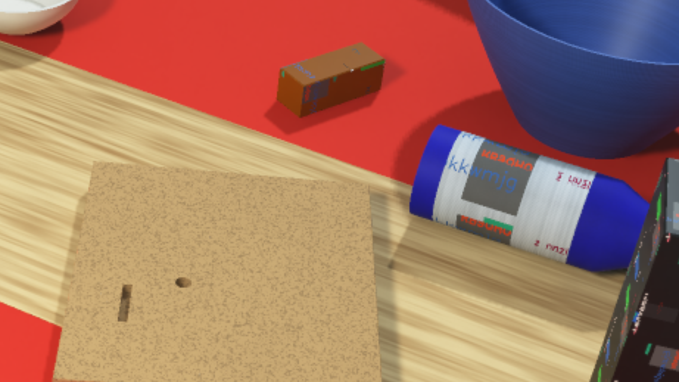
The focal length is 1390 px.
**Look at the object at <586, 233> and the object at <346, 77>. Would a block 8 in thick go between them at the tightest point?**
No.

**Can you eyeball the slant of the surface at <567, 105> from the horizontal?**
61 deg.

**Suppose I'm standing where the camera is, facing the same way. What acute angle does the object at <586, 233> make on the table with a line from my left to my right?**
20 deg.

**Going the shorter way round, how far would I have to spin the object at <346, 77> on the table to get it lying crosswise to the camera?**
39 deg.

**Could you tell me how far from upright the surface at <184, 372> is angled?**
90 deg.

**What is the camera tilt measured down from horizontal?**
36 deg.

